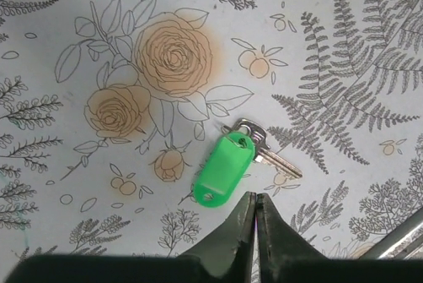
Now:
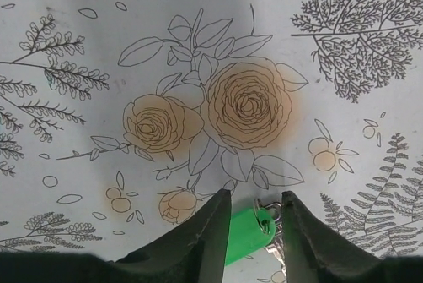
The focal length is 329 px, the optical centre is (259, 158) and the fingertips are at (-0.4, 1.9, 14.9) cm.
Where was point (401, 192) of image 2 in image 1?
[335, 59]
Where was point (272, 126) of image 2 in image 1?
[202, 63]
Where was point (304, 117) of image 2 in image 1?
[222, 41]
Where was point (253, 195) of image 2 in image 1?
[220, 125]
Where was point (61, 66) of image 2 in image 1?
[18, 107]
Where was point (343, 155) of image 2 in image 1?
[270, 55]
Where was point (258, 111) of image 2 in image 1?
[184, 58]
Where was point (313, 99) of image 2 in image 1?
[220, 23]
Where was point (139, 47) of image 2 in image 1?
[65, 60]
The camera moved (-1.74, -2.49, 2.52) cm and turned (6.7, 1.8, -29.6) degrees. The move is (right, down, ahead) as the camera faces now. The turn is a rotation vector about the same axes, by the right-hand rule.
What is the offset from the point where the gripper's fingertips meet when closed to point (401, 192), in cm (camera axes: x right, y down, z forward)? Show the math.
In image 1: (335, 59)
Lens distortion: small
Corrected for the turn = (335, 59) rotated by (-6.7, -1.8, 29.6) degrees = (351, 145)
Shift in x = 351 - 401 = -50 px
Pixels from centre = 351 - 259 = 92 px
Depth = (focal length × move right - pixels from centre × move ahead) / shift = (329 × (-1.74) - 92 × 2.52) / (-50) = (-572.46 - 231.84) / (-50) = -804.3 / (-50) = 16.1 cm
Right of the camera = (x - centre x) × depth / focal length = (401 - 259) × 16.1 / 329 = 6.9 cm
Down from the camera = (y - centre y) × depth / focal length = (192 - 158) × 16.1 / 329 = 1.7 cm
Offset = (right, down, depth) - fingertips = (6.9, 1.7, 16.1) - (-0.4, 1.9, 14.9) = (7.3, -0.2, 1.2) cm
Between the fingers? no
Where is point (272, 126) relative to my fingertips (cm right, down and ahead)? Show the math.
In image 1: (202, 63)
Lens distortion: small
Corrected for the turn = (202, 63) rotated by (-6.7, -1.8, 29.6) degrees = (237, 84)
Shift in y = 84 - 126 = -42 px
Pixels from centre = 84 - 158 = -74 px
Depth = (focal length × move down - pixels from centre × move ahead) / shift = (329 × (-2.49) - (-74) × 2.52) / (-42) = (-819.21 - (-186.48)) / (-42) = -632.73 / (-42) = 15.1 cm
Right of the camera = (x - centre x) × depth / focal length = (272 - 259) × 15.1 / 329 = 0.6 cm
Down from the camera = (y - centre y) × depth / focal length = (126 - 158) × 15.1 / 329 = -1.5 cm
Offset = (right, down, depth) - fingertips = (0.6, -1.5, 15.1) - (-0.4, 1.9, 14.9) = (1.0, -3.4, 0.2) cm
Between the fingers? no
